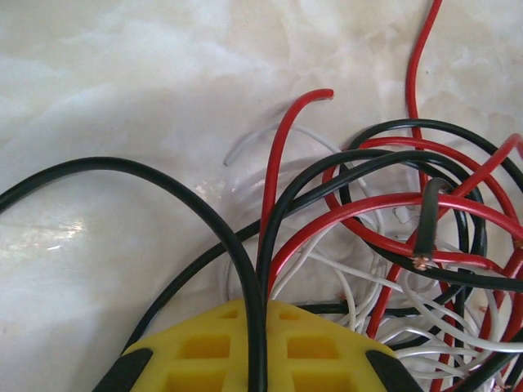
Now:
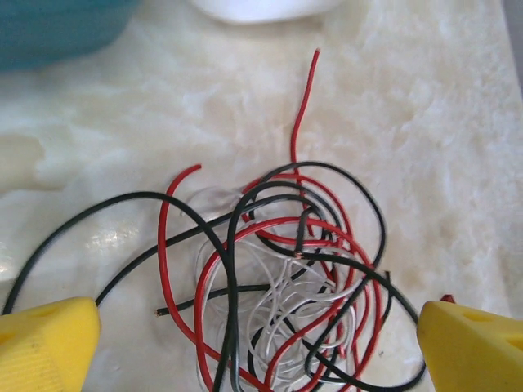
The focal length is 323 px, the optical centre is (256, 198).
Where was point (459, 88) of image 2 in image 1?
out of view
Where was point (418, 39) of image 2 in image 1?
out of view
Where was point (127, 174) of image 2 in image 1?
[99, 134]
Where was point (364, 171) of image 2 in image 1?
[506, 107]
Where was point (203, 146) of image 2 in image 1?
[232, 78]
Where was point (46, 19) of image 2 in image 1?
out of view
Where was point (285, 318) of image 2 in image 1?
hidden
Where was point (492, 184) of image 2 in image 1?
out of view
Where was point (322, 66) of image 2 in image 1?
out of view
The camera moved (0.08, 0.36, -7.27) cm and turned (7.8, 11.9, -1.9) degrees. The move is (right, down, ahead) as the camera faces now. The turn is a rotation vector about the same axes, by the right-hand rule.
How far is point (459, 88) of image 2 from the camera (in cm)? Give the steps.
Match in image 1: out of view, so can't triangulate
Depth ≈ 34.5 cm
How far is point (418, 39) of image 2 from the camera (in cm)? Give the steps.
Match in image 1: out of view, so can't triangulate
Depth ≈ 31.1 cm
